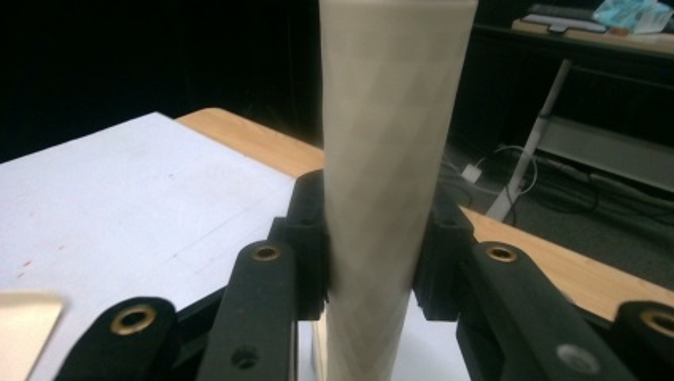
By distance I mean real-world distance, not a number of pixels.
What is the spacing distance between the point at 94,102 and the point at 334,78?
1.194 meters

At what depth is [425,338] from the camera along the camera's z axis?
0.788 ft

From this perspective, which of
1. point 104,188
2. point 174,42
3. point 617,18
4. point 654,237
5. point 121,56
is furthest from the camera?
point 654,237

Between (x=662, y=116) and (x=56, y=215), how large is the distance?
1.607m

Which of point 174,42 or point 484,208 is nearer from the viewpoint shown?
point 174,42

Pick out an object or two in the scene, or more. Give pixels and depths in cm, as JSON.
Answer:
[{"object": "handle", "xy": [390, 159], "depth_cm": 6.4}]

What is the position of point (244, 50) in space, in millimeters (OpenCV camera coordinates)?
(-369, -561, 1377)

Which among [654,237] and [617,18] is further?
[654,237]

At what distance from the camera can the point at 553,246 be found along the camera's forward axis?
0.346 metres

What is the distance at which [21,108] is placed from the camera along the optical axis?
33.57 inches

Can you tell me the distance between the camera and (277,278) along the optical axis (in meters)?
0.064

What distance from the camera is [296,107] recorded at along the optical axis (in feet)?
4.798

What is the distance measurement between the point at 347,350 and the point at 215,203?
284 mm

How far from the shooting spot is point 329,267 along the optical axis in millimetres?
86

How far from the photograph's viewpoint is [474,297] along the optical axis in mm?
70

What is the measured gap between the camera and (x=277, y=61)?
1.364m

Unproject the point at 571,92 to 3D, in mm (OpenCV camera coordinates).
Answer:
(860, -357, 1254)

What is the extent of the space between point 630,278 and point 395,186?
14.56 inches
